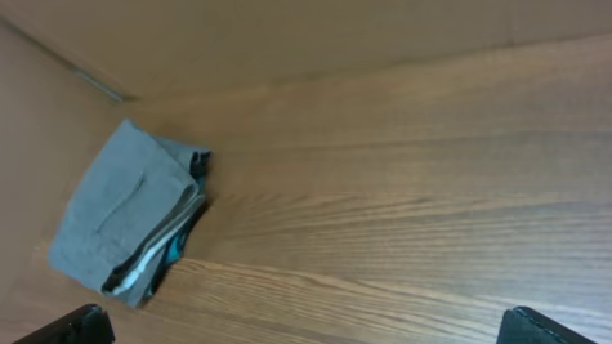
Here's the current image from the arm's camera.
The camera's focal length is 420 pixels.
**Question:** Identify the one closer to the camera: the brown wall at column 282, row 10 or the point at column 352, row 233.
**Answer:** Pretty sure it's the point at column 352, row 233.

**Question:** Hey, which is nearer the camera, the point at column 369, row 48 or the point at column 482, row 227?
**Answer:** the point at column 482, row 227

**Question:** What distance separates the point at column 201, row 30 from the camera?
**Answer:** 749 millimetres from the camera.

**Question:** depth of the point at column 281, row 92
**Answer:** 807 millimetres or so.

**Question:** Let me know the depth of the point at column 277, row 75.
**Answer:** That's 811 millimetres.

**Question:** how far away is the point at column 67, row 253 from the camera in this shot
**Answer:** The depth is 719 millimetres.

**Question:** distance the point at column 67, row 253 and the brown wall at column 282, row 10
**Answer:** About 550 millimetres apart.

